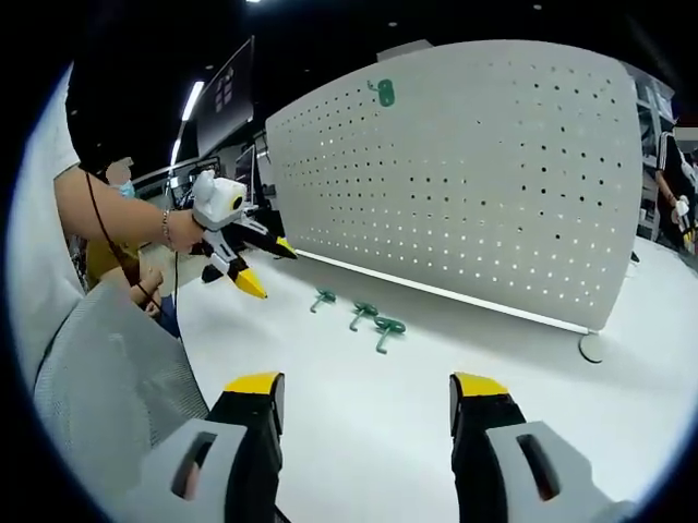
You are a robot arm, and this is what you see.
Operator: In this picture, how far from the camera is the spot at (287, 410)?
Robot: 19.7 cm.
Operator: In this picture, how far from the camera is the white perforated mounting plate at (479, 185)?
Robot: 24.7 cm.
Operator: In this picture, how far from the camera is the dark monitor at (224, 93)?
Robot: 57.1 cm.
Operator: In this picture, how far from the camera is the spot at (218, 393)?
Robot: 21.0 cm.
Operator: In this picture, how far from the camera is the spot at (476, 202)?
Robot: 26.0 cm.
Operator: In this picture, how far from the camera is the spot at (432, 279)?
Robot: 35.6 cm.
